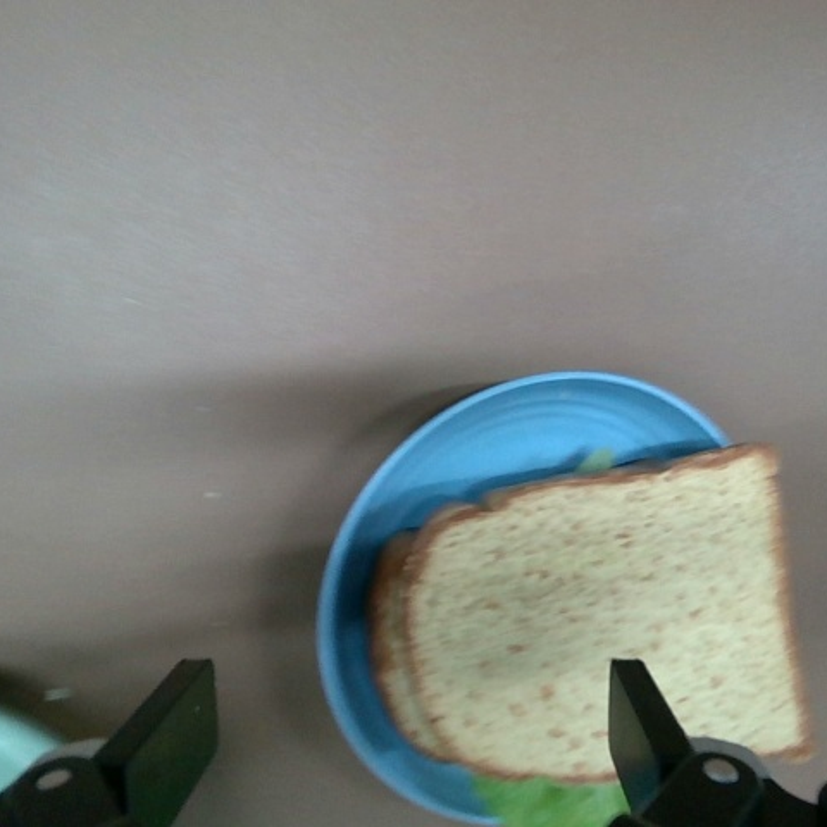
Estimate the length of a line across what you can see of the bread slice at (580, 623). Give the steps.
Real span ~ 14.3 cm
Opposite edges: (409, 645), (788, 598)
Span in the image = sqrt((788 - 409)**2 + (645 - 598)**2) = 382 px
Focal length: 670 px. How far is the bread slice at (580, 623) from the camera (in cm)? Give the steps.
Depth = focal length * real span / span in the image = 670 * 14.3 / 382 = 25.1 cm
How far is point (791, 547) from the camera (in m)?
0.335
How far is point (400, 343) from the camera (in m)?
0.268
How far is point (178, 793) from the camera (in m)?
0.130
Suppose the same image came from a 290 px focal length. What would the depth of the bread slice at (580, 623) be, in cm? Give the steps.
Depth = focal length * real span / span in the image = 290 * 14.3 / 382 = 10.9 cm
